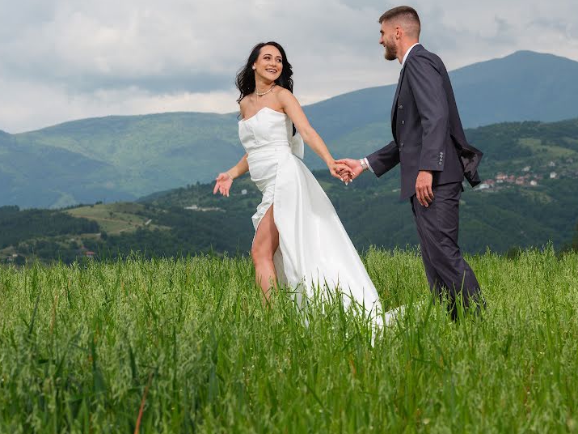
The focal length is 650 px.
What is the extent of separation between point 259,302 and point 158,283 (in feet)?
5.40

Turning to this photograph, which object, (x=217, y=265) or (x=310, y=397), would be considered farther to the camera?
(x=217, y=265)

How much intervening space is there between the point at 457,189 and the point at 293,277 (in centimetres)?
193

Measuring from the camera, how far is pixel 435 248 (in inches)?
253

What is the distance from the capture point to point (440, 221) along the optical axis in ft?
21.0

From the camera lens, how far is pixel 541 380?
3987mm

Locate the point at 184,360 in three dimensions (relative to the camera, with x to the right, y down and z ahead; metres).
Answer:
(-0.57, 0.78, 3.54)

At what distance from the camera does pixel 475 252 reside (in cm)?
1113

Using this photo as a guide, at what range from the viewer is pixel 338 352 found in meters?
4.47

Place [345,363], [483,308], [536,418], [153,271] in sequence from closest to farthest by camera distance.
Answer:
1. [536,418]
2. [345,363]
3. [483,308]
4. [153,271]

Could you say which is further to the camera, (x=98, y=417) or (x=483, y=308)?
(x=483, y=308)

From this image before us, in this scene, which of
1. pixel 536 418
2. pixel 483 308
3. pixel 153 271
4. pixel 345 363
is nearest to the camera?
pixel 536 418

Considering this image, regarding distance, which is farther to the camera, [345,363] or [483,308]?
[483,308]

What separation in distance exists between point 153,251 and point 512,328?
5594 millimetres

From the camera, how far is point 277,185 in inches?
279

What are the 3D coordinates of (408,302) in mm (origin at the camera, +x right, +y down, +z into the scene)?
(1022, 729, 5563)

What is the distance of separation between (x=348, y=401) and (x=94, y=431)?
4.31ft

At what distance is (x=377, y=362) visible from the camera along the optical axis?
4.10 meters

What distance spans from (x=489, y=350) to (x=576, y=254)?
24.3ft

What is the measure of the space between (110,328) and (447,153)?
145 inches

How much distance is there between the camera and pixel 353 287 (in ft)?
22.5

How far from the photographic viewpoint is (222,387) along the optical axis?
12.2 ft

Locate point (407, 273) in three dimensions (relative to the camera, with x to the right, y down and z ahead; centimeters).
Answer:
(162, 76, 885)
